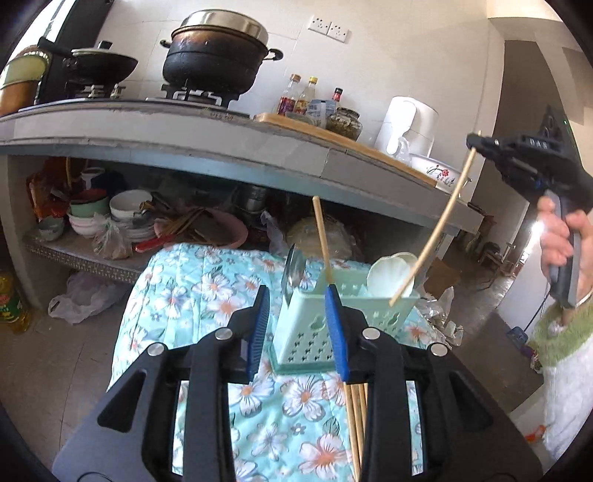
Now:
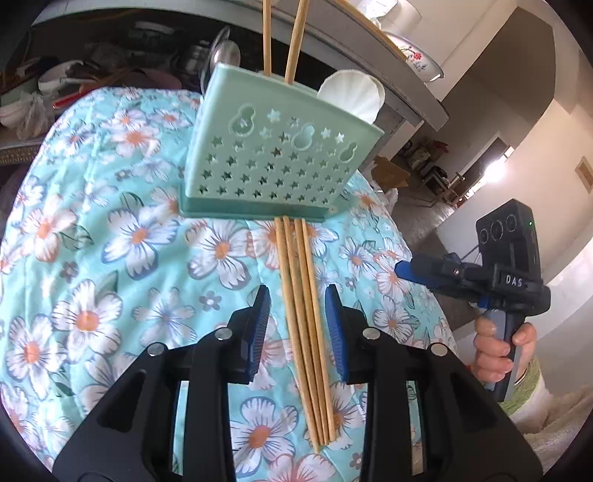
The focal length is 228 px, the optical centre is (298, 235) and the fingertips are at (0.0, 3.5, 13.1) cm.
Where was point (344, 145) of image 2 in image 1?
[389, 317]
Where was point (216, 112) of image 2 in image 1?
[299, 321]
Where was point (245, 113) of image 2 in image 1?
[319, 319]
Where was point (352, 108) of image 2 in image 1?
[395, 282]
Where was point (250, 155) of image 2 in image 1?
[323, 338]
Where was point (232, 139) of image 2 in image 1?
[311, 333]
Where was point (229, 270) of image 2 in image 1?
[311, 409]
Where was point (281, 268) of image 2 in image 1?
[346, 404]
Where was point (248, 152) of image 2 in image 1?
[321, 337]
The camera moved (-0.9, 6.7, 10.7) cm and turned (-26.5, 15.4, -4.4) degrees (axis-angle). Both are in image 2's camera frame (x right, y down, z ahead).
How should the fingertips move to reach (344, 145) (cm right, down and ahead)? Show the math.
Same point in image 1: (389, 317)
Lens distortion: too large to triangulate
Estimated depth ≈ 21.9 cm
Right of the camera ≈ 4.7 cm
Down from the camera ≈ -9.3 cm
Offset = (right, down, depth) − fingertips = (4.7, -9.3, 21.9) − (0.0, 3.5, 13.1) = (4.7, -12.8, 8.8) cm
Is that point where the fingertips would close? no
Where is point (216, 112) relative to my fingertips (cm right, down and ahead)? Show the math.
Same point in image 1: (299, 321)
Lens distortion: too large to triangulate
Estimated depth ≈ 14.2 cm
Right of the camera ≈ -6.0 cm
Down from the camera ≈ -9.1 cm
Offset = (right, down, depth) − fingertips = (-6.0, -9.1, 14.2) − (0.0, 3.5, 13.1) = (-6.0, -12.6, 1.1) cm
Is that point where the fingertips would close? no
